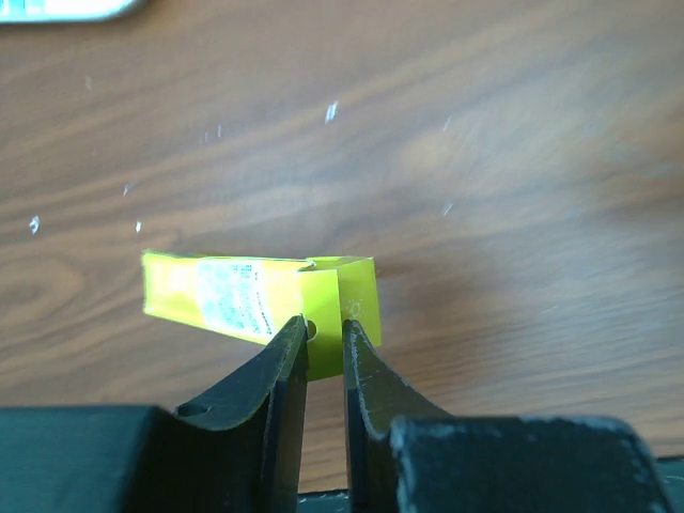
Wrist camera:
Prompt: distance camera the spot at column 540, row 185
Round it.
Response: 22 centimetres

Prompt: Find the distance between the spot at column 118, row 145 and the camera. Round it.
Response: 28 centimetres

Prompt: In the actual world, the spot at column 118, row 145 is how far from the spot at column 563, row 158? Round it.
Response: 28 centimetres

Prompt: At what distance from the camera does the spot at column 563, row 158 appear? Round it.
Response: 22 centimetres

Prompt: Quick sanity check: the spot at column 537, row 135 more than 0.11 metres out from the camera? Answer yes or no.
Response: yes

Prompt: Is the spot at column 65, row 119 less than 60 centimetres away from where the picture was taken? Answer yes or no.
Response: yes

